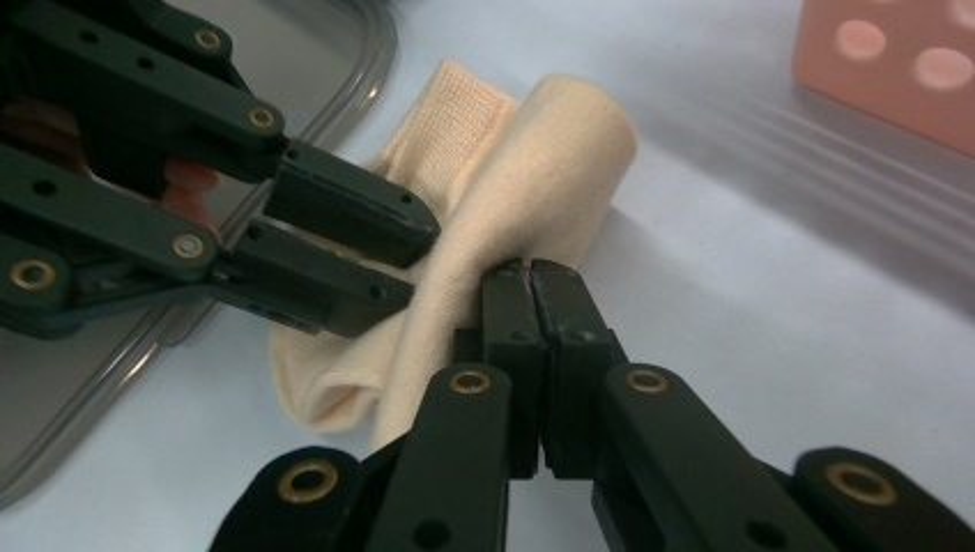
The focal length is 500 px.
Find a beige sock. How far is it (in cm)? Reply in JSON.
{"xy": [513, 169], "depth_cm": 8.5}
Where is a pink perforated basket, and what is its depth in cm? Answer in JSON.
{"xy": [884, 51], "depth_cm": 9.7}
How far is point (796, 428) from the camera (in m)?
0.10
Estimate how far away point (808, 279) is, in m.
0.11
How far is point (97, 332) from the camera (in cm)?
18.0
